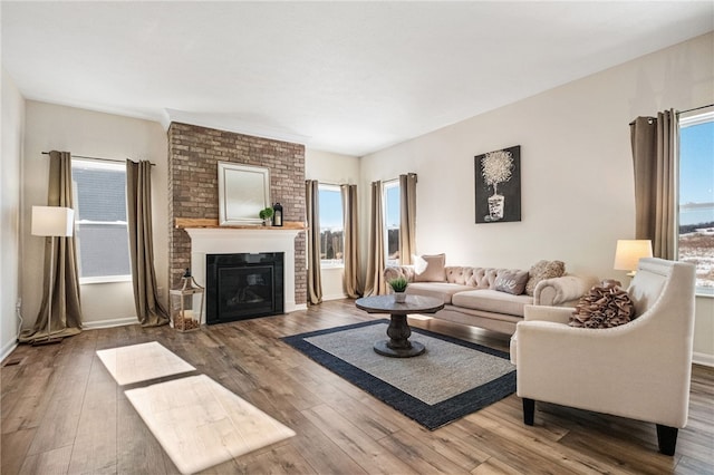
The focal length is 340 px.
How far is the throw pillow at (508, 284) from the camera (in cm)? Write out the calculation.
Opposite edges: (494, 282), (527, 282)
Physical size: about 39.5 cm
Size in the image = 527 - 494 = 33 px
Depth = focal length * physical size / size in the image = 340 * 39.5 / 33 = 407.0 cm
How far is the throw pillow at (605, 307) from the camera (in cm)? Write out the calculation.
Opposite edges: (569, 317), (633, 316)
Physical size: about 38.0 cm
Size in the image = sqrt((633 - 569)^2 + (317 - 316)^2) = 64 px
Depth = focal length * physical size / size in the image = 340 * 38.0 / 64 = 201.9 cm
